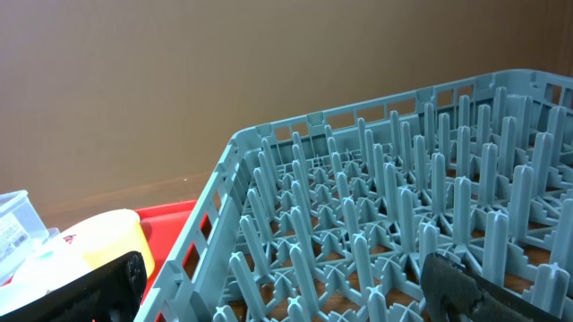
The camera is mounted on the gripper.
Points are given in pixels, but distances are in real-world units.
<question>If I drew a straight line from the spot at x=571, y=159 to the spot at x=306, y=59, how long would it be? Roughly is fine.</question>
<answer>roughly 43 cm</answer>
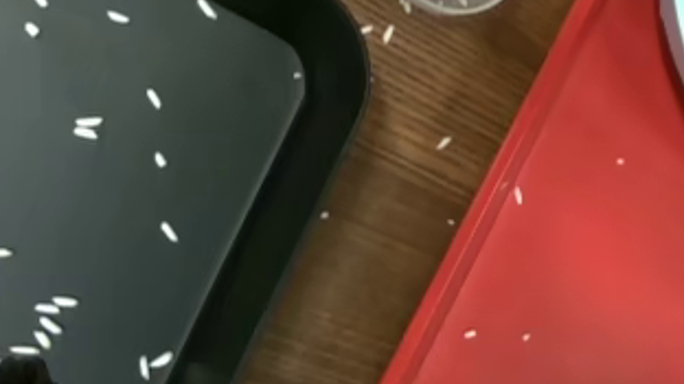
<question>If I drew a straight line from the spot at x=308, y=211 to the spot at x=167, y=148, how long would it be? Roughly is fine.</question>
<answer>roughly 5 cm</answer>
